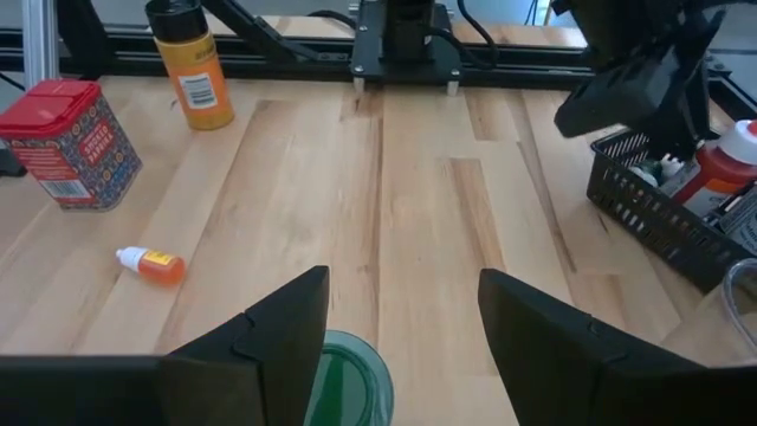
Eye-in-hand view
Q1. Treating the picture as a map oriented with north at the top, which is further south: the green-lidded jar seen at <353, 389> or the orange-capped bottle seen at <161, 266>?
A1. The green-lidded jar

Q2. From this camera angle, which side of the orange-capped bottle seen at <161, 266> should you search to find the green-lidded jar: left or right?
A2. Right

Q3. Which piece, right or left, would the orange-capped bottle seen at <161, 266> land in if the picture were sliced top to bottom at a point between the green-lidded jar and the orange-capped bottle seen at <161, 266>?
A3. Left

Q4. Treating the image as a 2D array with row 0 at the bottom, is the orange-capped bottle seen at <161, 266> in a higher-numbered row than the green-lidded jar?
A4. Yes

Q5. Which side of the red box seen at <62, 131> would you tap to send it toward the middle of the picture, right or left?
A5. Left

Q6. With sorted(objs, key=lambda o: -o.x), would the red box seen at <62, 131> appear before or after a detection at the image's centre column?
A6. After

